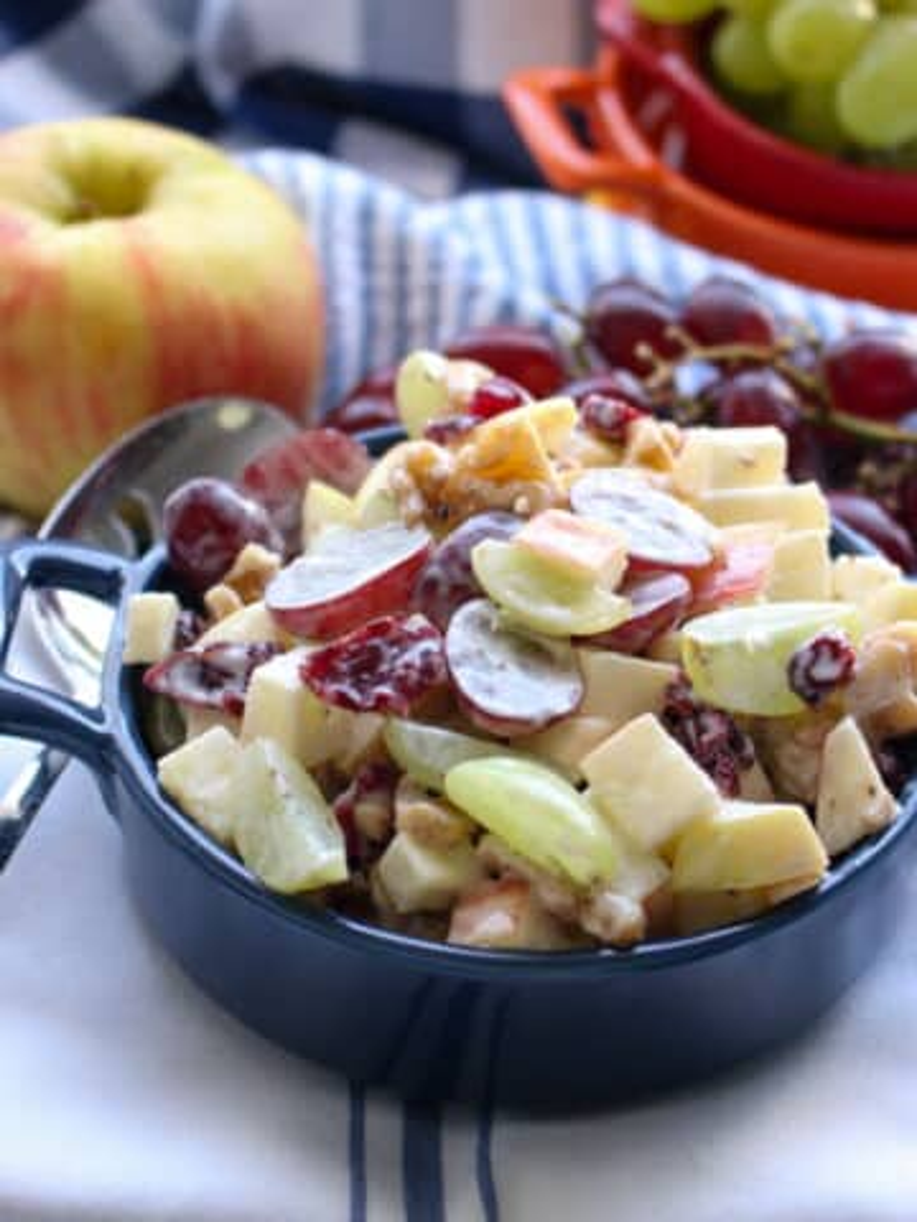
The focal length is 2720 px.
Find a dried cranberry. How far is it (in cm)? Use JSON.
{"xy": [378, 665], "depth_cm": 34.2}
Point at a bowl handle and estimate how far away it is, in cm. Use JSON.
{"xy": [566, 146], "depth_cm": 57.6}
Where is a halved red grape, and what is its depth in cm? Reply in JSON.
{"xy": [347, 579], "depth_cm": 35.7}
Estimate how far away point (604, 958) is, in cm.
32.6
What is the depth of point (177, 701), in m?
0.363
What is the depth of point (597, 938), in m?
0.329
